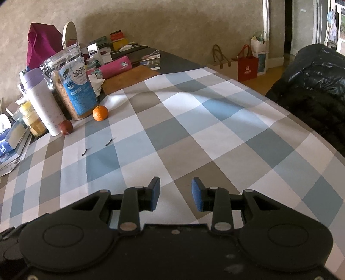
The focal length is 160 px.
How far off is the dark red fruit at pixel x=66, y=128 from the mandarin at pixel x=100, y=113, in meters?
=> 0.098 meters
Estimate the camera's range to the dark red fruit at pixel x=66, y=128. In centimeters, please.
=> 32.0 centimeters
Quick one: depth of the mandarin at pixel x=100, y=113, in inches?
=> 13.2 inches
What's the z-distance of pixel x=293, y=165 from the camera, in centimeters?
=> 19.3 centimeters
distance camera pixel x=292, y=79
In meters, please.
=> 0.549 meters
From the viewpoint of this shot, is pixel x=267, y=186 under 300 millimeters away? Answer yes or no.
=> yes
